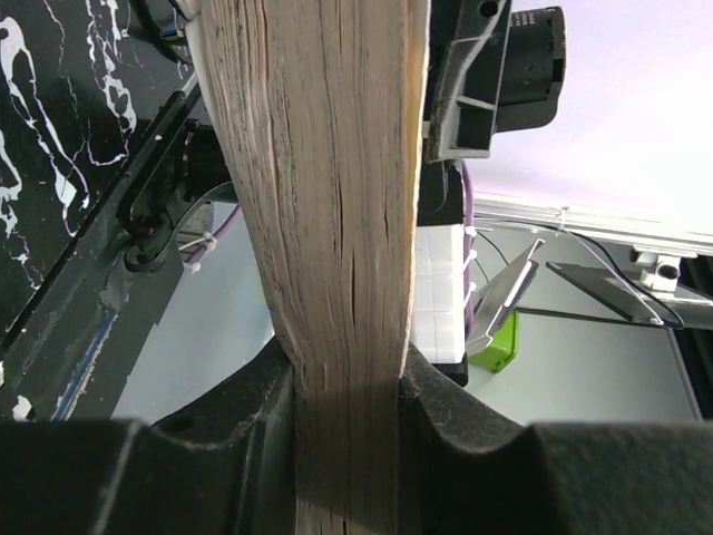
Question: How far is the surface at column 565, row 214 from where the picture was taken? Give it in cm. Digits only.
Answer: 75.8

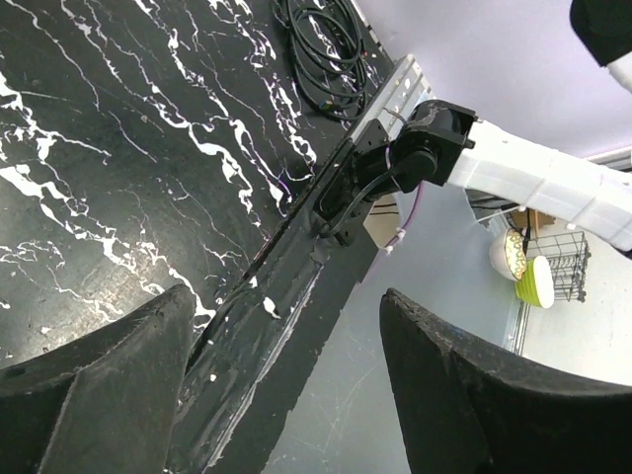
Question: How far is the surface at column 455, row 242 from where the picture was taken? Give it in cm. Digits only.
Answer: 74.0

